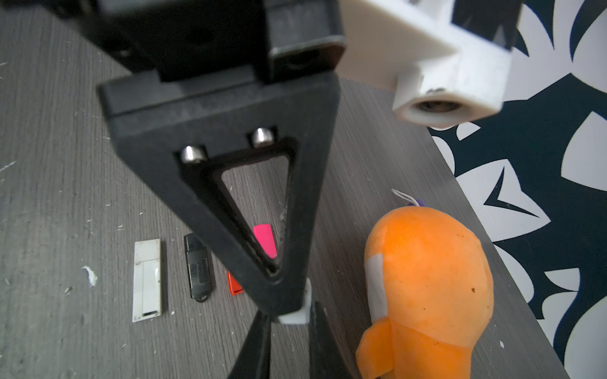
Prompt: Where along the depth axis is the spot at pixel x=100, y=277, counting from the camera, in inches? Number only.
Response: 6.4

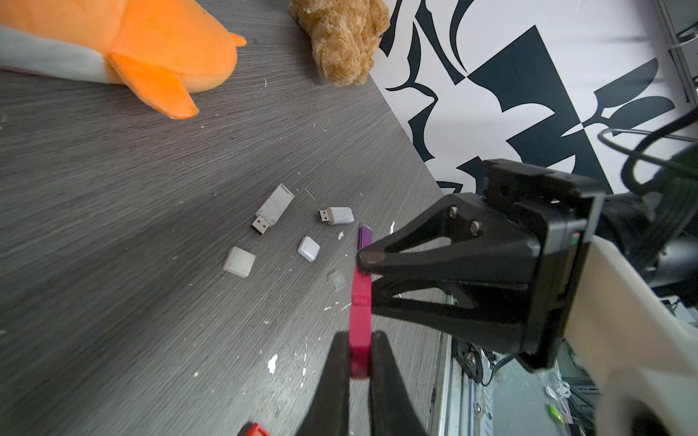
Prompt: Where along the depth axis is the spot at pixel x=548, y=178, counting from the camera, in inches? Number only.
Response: 4.4

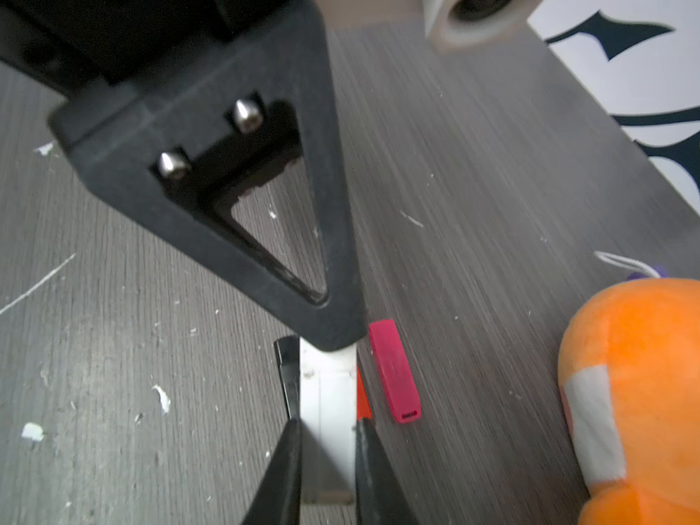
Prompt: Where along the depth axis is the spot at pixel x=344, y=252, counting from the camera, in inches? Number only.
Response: 3.2

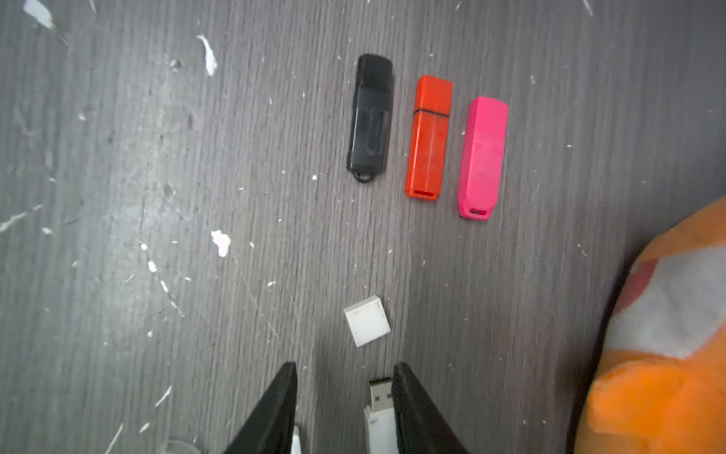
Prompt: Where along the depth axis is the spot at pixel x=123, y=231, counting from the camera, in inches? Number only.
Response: 4.1

